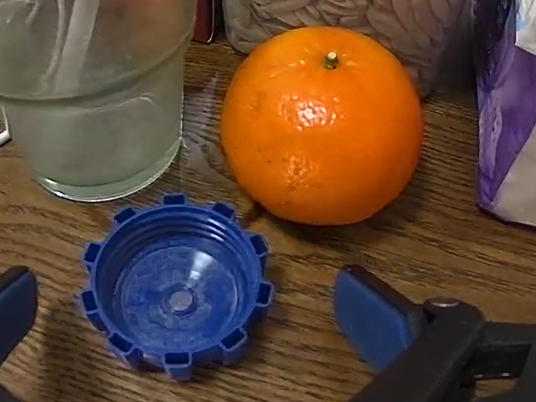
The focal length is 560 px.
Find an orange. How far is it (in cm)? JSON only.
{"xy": [321, 121], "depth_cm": 15.6}
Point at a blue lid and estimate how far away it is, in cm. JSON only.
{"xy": [175, 293], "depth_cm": 15.8}
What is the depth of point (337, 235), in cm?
18.4
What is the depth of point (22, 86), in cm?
15.4
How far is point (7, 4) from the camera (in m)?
0.132
